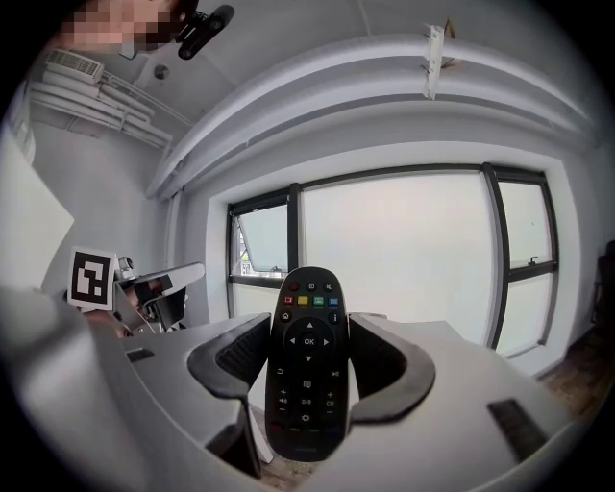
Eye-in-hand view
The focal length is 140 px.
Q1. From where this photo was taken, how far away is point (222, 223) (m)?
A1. It's roughly 1.476 meters from the lens.

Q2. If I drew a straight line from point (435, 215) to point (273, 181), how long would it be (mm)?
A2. About 1292 millimeters.

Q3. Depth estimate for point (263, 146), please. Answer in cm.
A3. I'd say 101.5 centimeters.

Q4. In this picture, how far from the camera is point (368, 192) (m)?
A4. It's about 1.048 meters away.

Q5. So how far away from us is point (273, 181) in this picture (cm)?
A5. About 114.6 centimeters from the camera.

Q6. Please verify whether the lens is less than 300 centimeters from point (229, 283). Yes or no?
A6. Yes.

